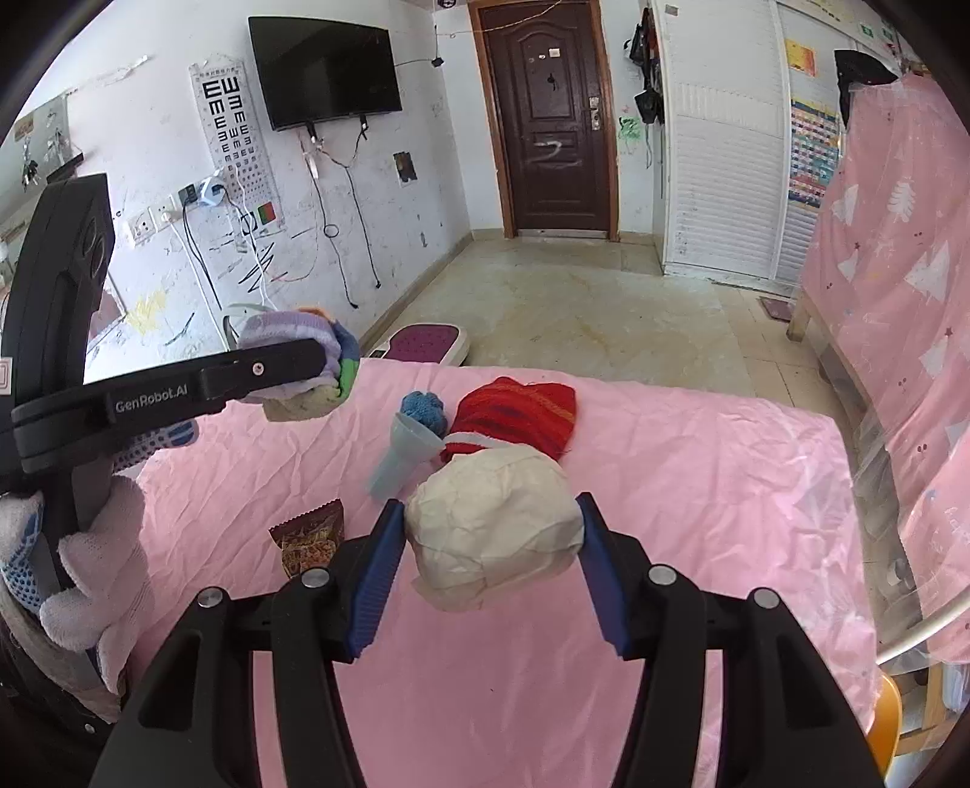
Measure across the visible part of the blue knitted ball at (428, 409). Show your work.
Physical size ≈ 3.0 cm
Endpoints: (406, 395), (447, 422)
Size in the image = sqrt((447 - 406)^2 + (422 - 395)^2) = 49 px
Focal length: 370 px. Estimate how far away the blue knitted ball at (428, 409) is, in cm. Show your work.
Depth = focal length * physical size / size in the image = 370 * 3.0 / 49 = 22.7 cm
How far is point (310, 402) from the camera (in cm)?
16.5
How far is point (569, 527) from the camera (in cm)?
9.7
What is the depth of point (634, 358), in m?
1.463
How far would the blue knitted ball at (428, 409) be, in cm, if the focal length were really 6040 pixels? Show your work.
Depth = focal length * physical size / size in the image = 6040 * 3.0 / 49 = 369.8 cm
